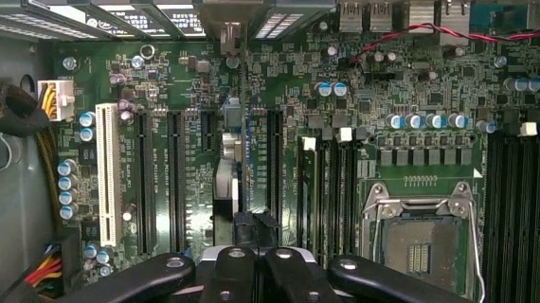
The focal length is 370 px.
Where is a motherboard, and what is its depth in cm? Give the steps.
Location: (305, 131)
Edges: (59, 141), (491, 161)
Apparent size = √((491 - 59)² + (161 - 141)²) = 432 px
Real size ≈ 27.6 cm
Depth = focal length × real size / apparent size = 370 × 27.6 / 432 = 23.6 cm
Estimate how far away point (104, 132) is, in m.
0.221
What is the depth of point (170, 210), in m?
0.235
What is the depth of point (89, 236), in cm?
23.2
